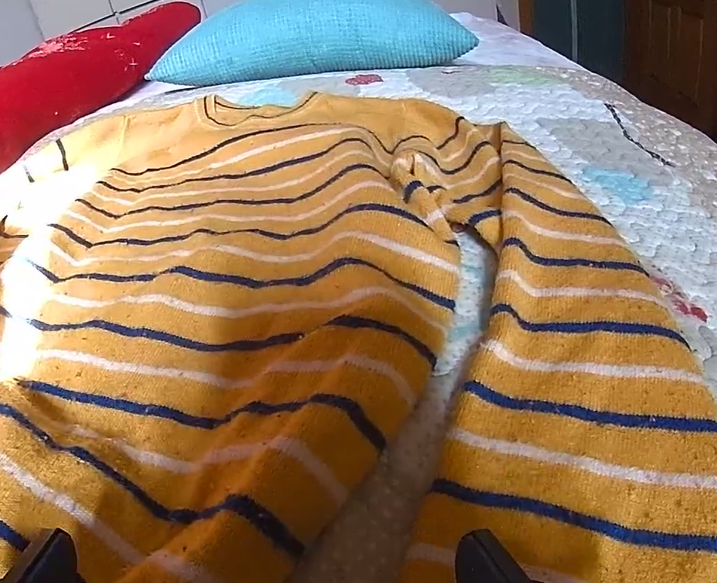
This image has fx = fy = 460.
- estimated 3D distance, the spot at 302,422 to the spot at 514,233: 14.3 centimeters
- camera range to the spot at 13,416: 14.3 centimeters
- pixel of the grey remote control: grey remote control not found
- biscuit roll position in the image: not found
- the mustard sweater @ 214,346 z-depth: 19.0 centimeters
